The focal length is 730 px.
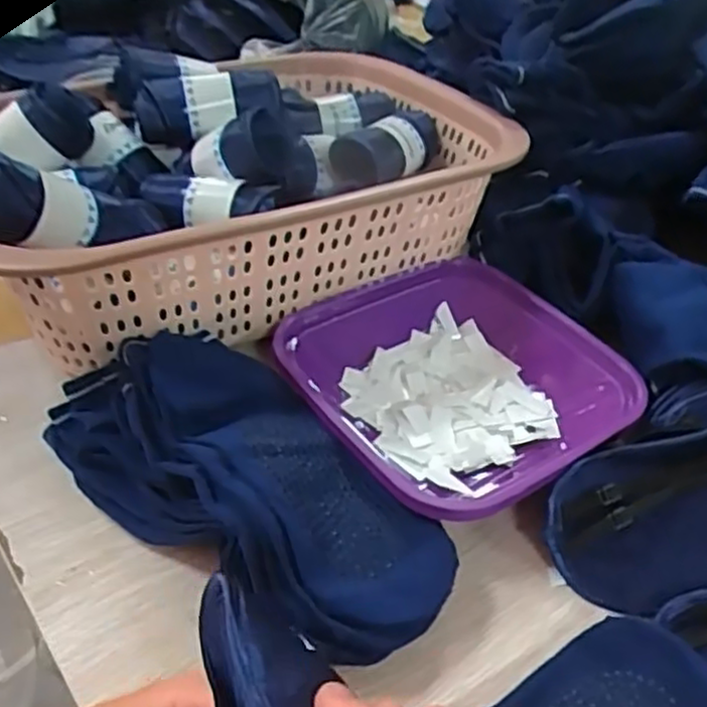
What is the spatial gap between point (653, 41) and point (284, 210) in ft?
1.11

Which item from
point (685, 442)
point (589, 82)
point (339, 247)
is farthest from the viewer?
point (589, 82)

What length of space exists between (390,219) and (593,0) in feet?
1.08

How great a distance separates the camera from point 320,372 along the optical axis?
48.4 centimetres

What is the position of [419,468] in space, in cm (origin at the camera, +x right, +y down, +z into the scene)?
(3.9, 6.9, 42.8)

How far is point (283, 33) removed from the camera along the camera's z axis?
0.92 m

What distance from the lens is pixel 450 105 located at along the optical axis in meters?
0.62

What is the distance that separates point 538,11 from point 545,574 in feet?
1.87

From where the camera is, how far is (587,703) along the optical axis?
32.2 cm

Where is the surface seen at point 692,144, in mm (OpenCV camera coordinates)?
(248, -152, 545)

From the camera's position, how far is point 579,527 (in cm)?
37.3

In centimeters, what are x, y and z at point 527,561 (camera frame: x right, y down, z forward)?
(9.5, 11.3, 38.9)

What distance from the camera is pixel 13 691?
1.267 feet

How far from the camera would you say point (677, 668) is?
0.33 m

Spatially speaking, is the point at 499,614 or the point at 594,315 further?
the point at 594,315

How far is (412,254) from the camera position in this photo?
52.2 cm

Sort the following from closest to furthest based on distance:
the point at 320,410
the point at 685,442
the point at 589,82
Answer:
the point at 685,442, the point at 320,410, the point at 589,82

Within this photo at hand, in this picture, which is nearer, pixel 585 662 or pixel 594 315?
pixel 585 662

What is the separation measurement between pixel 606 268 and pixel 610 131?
0.364ft

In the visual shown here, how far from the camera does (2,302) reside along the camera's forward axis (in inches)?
22.46

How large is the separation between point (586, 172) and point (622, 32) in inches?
4.73

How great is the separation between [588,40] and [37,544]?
53.4 cm

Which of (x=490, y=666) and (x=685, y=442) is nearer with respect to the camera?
(x=490, y=666)
